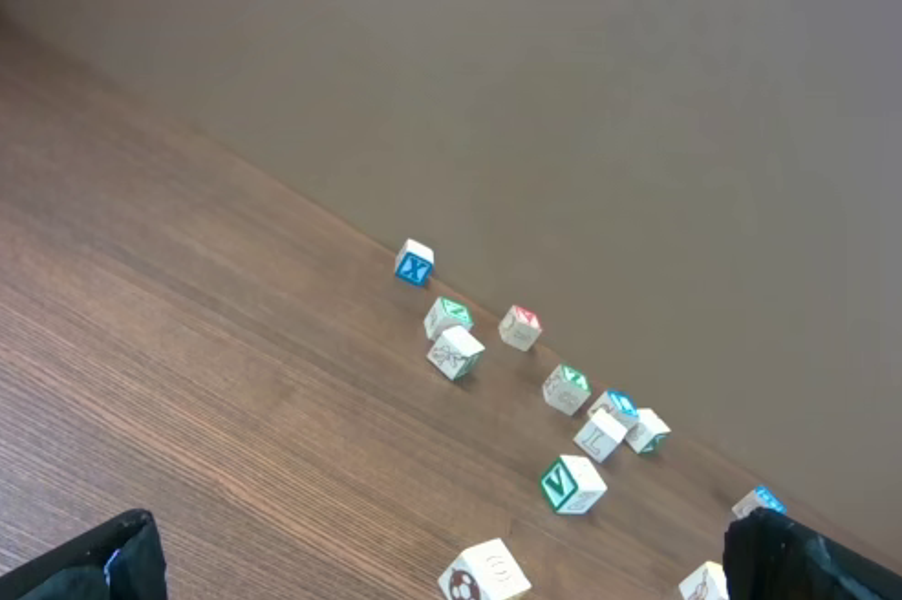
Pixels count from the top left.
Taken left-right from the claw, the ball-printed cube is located 1.3 cm right.
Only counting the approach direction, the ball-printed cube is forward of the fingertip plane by 13.7 cm.
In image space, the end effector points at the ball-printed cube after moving down.
